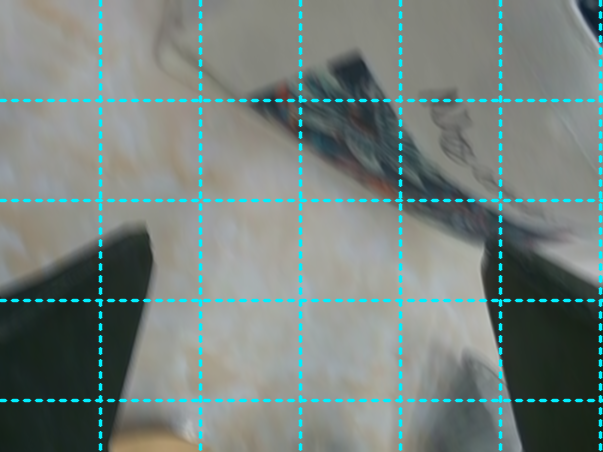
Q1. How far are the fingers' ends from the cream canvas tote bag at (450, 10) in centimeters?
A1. 9.7

